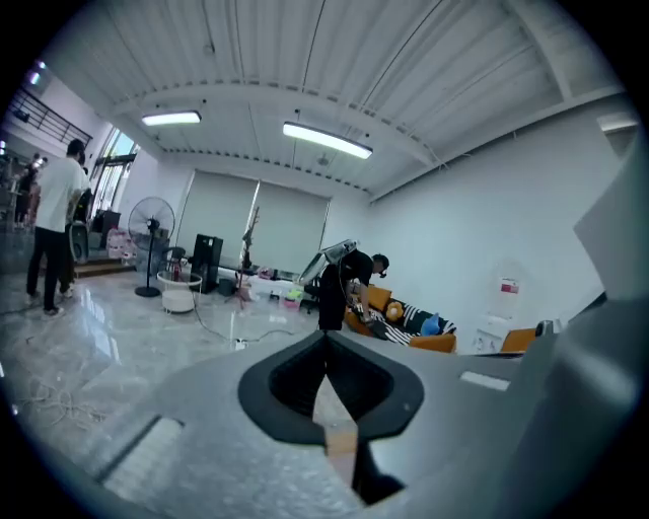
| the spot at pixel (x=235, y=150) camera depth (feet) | 10.1 |
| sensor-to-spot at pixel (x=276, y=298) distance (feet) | 11.7 |
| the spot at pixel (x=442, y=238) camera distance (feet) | 6.2 |
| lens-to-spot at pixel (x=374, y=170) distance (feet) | 9.8 |
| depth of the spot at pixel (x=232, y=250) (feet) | 12.1 |
